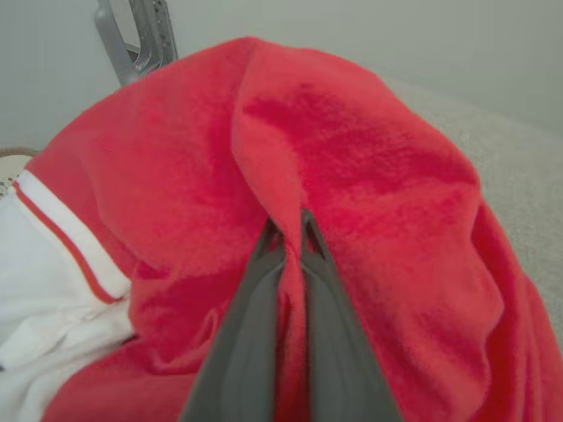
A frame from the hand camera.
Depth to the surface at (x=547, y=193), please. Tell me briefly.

18.4 centimetres from the camera.

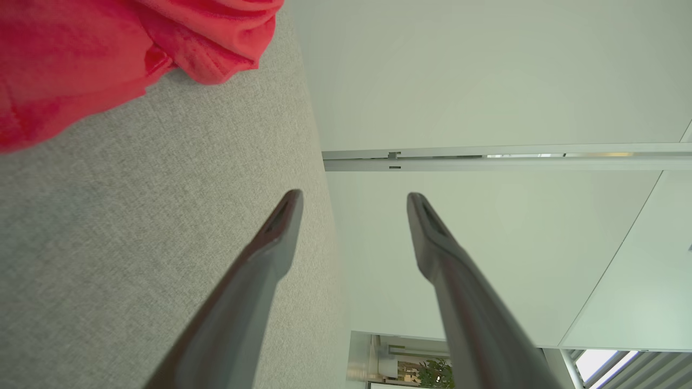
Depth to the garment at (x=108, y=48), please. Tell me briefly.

8.4 centimetres from the camera.

